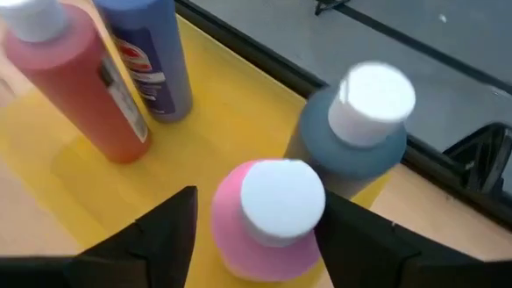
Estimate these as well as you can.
1. If you tore the picture into two strips with a vertical tear separating the grey bottle at x=363, y=126 from the pink white-capped bottle at x=271, y=205, which strip would the grey bottle at x=363, y=126 be on, the left or right strip?
right
2. If this photo were flipped horizontally, left to right, would the grey bottle at x=363, y=126 be on the right or left side of the pink white-capped bottle at x=271, y=205?
left
